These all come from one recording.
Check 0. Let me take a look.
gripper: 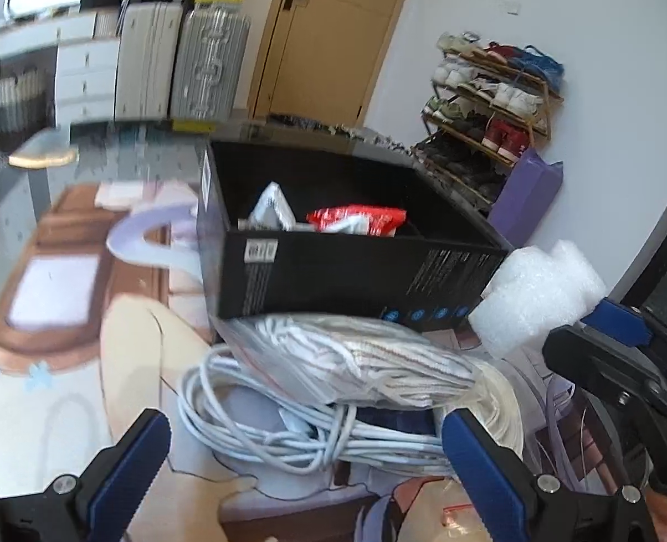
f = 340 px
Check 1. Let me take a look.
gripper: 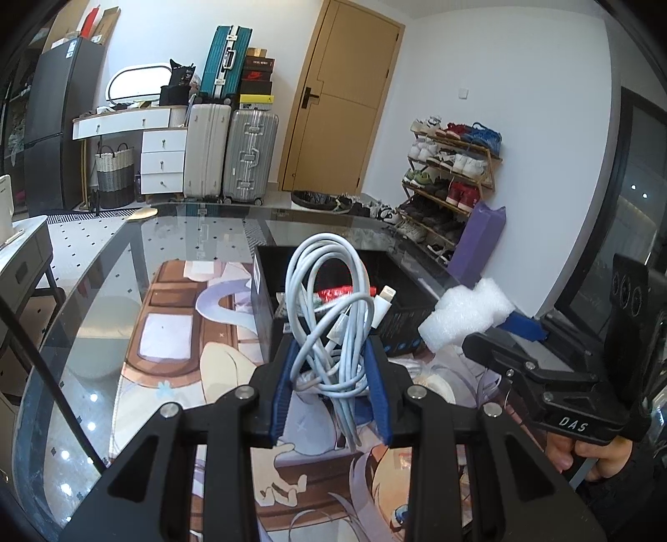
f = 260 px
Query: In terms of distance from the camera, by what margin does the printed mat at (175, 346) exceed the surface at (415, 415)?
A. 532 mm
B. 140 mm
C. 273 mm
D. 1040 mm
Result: B
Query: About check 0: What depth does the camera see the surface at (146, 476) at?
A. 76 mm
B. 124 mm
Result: A
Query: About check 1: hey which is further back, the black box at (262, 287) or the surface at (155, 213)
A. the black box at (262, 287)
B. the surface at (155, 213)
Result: B
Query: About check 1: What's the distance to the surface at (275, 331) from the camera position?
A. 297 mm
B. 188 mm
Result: B
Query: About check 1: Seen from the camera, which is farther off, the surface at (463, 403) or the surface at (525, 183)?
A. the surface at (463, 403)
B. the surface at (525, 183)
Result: B
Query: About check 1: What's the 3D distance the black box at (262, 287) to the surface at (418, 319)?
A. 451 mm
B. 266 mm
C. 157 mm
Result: C
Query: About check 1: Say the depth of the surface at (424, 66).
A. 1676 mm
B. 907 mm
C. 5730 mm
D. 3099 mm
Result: A
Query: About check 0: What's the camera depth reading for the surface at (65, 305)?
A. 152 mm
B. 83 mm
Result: A
